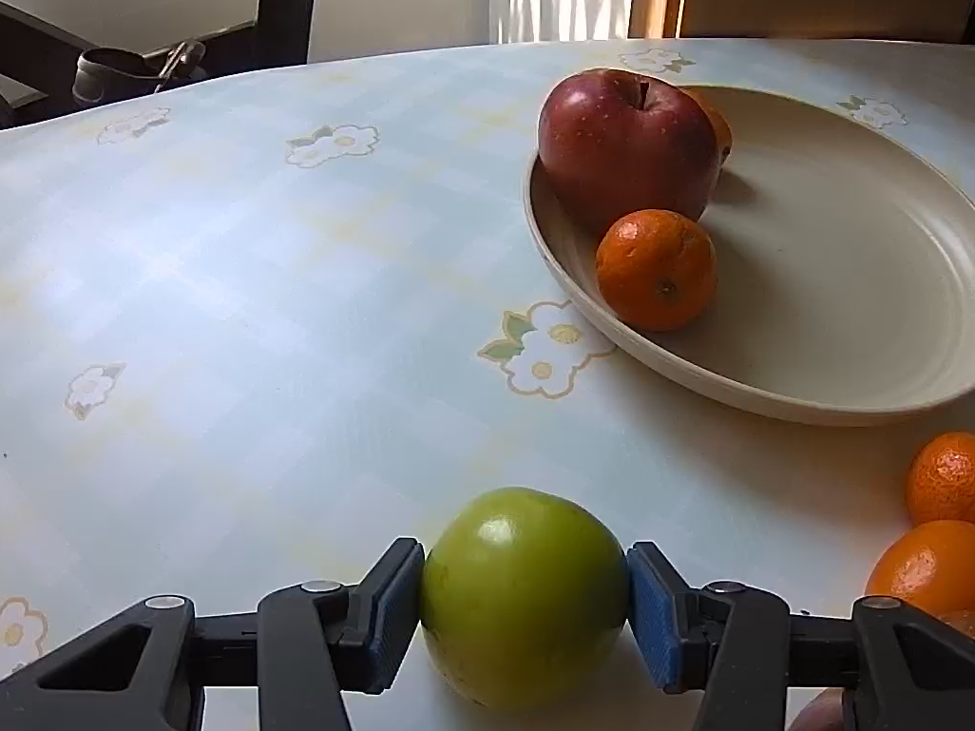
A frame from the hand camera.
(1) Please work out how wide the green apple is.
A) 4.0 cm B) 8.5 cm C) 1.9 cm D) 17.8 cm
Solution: A) 4.0 cm
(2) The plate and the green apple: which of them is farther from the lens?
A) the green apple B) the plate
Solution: B) the plate
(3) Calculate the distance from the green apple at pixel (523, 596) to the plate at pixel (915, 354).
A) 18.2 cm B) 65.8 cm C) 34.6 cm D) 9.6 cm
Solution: A) 18.2 cm
